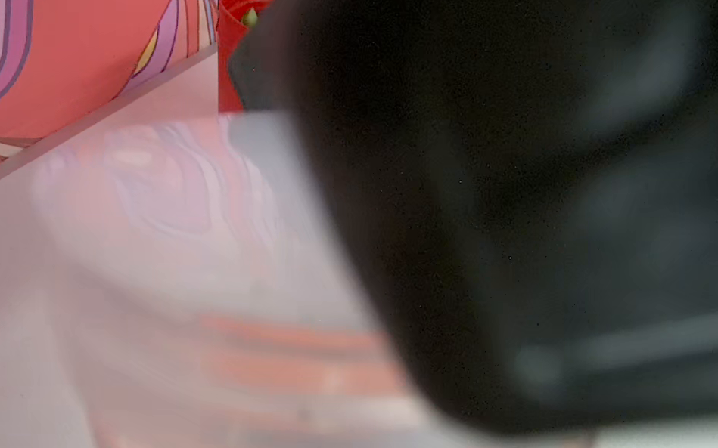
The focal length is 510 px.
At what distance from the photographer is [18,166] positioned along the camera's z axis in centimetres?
46.2

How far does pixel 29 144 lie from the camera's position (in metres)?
0.484

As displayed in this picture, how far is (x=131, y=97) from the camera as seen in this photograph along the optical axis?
561mm

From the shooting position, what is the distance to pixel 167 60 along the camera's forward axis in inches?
23.98

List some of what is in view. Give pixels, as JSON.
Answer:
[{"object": "clear jar", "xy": [279, 404]}, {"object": "red cup", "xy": [237, 7]}]

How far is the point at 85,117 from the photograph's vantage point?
523 millimetres
